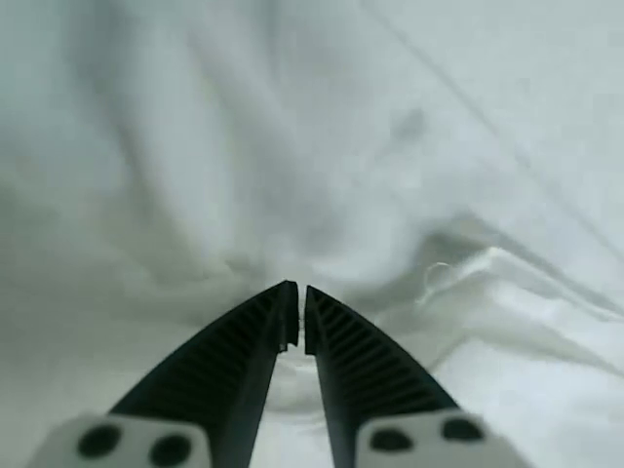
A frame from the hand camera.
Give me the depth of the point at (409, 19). 124 millimeters
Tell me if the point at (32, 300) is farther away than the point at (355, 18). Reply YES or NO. YES
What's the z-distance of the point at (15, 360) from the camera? 149 millimeters
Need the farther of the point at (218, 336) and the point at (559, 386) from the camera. the point at (559, 386)
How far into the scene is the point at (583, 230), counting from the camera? 140 millimeters
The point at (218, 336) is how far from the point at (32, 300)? 79 millimeters
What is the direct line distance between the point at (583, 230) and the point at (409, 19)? 85 millimeters
